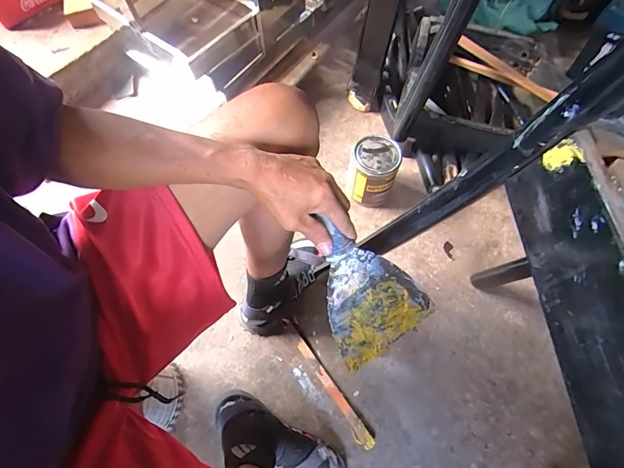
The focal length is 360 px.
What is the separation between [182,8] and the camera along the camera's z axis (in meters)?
1.137

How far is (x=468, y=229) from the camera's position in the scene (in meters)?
0.815

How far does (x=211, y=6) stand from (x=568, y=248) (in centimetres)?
124.8

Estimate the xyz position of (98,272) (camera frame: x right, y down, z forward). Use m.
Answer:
(-0.215, 0.039, 0.361)

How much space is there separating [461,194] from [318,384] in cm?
47.5

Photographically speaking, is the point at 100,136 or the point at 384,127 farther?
the point at 384,127

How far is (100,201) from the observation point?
38.0 centimetres

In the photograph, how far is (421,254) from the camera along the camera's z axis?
30.83 inches

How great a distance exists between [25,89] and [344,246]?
0.311 metres

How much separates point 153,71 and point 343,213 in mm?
894

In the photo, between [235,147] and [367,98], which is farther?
[367,98]

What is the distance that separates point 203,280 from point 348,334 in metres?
0.187

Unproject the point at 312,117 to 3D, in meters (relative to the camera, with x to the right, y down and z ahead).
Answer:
(0.000, -0.131, 0.404)

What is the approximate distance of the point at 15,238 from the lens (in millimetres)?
260

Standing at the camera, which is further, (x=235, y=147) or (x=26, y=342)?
(x=235, y=147)

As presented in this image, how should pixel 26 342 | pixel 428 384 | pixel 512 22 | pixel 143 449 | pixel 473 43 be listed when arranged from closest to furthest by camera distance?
pixel 26 342, pixel 143 449, pixel 428 384, pixel 473 43, pixel 512 22

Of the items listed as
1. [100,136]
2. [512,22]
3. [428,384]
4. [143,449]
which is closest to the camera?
[100,136]

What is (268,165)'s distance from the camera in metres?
0.341

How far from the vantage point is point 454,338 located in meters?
0.710

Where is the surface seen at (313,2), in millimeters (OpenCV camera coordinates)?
(5, -637, 981)

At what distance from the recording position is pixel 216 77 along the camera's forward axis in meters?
0.831

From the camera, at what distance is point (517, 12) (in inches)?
37.49

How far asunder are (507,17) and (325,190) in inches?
38.27
